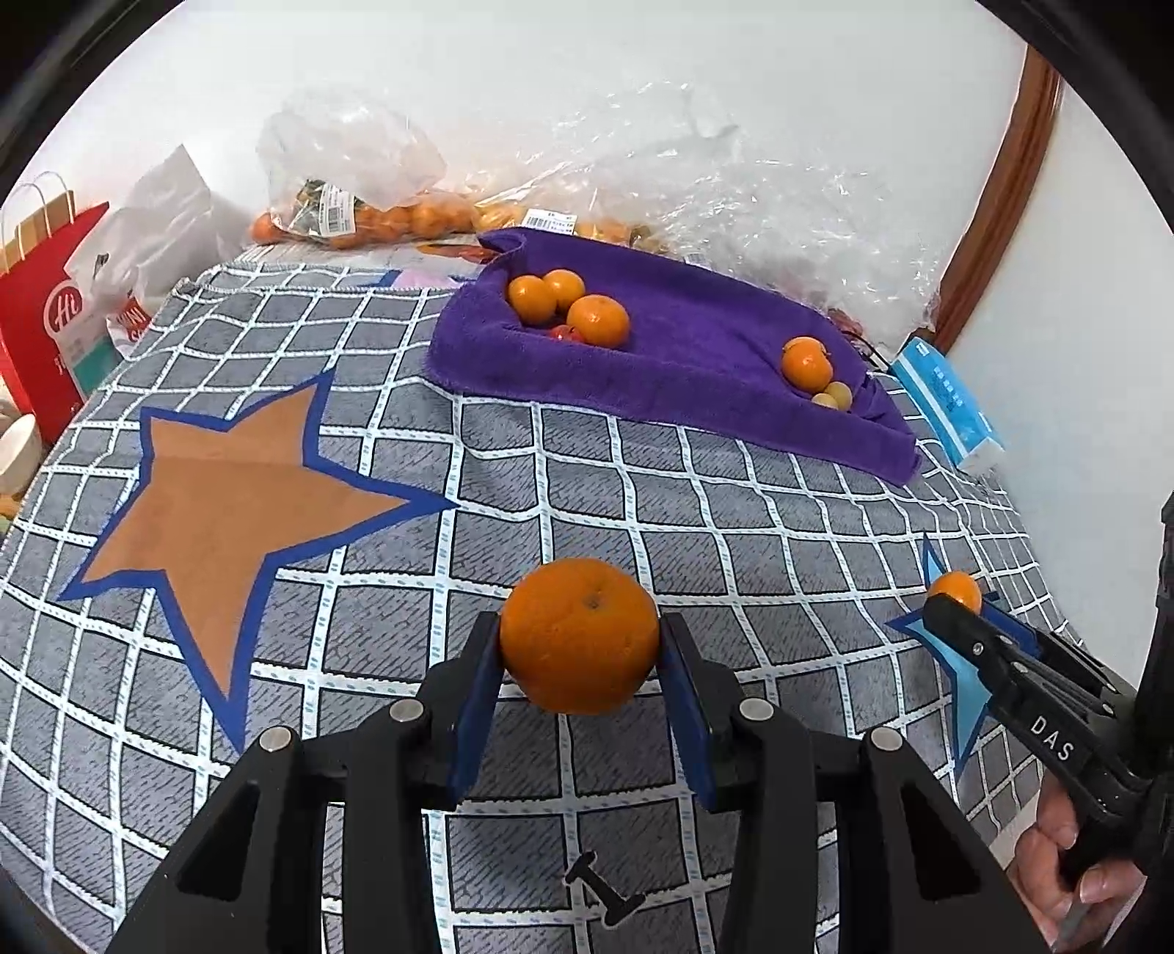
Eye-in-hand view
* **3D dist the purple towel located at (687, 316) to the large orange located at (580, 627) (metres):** 0.35
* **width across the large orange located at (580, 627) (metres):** 0.04
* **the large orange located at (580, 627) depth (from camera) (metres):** 0.10
